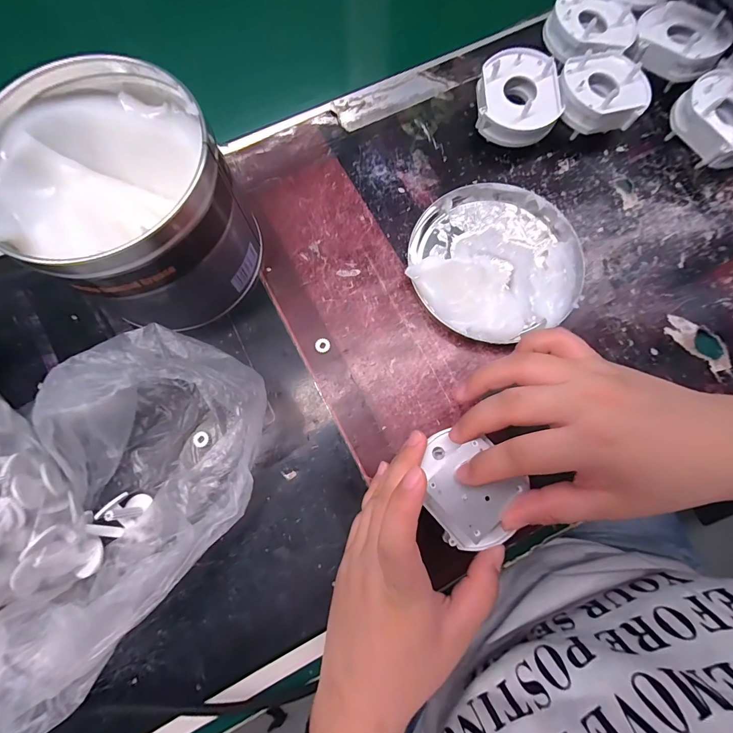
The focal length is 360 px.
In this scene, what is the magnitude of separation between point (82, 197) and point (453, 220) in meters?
0.25

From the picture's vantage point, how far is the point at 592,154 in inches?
12.18

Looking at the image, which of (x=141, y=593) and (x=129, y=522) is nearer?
(x=141, y=593)

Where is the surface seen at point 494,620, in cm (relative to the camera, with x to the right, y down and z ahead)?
(10.8, 21.4, 30.7)

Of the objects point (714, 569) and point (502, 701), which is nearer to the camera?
point (502, 701)

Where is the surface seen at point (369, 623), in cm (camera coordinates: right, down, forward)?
(0.1, 12.8, 18.2)

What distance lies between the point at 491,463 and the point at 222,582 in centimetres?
18.7

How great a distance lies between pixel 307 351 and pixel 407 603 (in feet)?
0.55

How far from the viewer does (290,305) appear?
276mm

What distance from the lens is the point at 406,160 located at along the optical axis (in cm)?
30.9

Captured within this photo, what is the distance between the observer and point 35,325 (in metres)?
0.27

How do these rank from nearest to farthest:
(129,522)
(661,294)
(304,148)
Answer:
(129,522)
(661,294)
(304,148)

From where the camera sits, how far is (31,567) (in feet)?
0.65

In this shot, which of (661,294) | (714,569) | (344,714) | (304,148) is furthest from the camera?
(714,569)

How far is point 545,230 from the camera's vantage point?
290 millimetres

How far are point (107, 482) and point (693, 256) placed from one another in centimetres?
46.1

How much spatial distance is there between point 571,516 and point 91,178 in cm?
33.9

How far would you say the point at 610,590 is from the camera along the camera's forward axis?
0.824ft

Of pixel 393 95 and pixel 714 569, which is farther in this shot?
pixel 714 569

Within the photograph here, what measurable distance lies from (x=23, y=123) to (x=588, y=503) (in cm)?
37.1

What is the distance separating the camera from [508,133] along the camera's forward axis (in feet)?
0.93

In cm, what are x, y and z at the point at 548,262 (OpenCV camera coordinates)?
(14.0, -8.0, 28.0)

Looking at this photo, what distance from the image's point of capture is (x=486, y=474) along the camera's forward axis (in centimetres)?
19.1
